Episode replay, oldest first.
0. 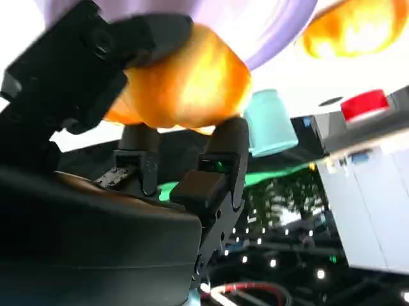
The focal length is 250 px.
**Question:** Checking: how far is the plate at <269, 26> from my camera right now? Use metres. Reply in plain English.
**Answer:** The depth is 0.22 meters.

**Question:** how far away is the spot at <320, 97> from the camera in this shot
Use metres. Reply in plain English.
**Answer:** Maybe 0.52 meters.

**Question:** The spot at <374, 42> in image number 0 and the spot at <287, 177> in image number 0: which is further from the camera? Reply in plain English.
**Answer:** The spot at <287, 177> in image number 0 lies farther out.

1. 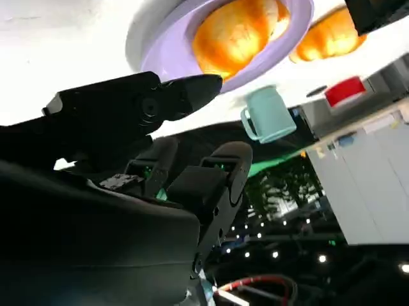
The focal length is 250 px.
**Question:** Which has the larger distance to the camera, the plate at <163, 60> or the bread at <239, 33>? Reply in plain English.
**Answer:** The plate sits farther back.

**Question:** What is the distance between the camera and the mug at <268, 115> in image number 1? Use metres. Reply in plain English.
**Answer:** The depth is 0.48 meters.

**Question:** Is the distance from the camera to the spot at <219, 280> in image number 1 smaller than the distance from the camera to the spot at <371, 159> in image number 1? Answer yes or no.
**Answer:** no

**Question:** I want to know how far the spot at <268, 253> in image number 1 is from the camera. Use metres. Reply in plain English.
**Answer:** 4.86 meters or so.

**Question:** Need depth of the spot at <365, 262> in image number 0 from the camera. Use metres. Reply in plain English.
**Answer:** I'd say 2.17 meters.

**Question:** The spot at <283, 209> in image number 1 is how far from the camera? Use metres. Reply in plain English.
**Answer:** Approximately 4.24 meters.

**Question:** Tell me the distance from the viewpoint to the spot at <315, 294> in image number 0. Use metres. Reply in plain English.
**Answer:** Roughly 3.95 meters.

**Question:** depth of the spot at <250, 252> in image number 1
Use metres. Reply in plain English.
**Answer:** 5.15 meters or so.

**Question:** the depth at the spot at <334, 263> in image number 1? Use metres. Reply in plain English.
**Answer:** Its depth is about 4.00 meters.

